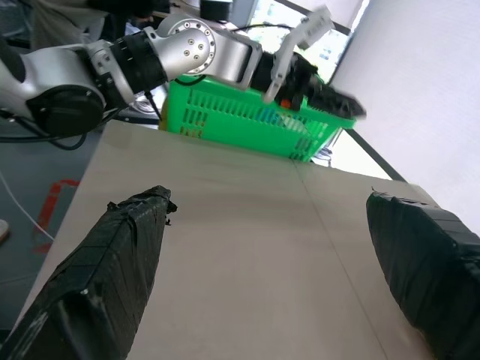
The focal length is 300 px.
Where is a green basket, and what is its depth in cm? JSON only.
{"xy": [208, 110], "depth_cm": 53.6}
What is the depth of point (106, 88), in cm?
29.1
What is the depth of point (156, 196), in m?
0.091
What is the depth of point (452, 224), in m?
0.069
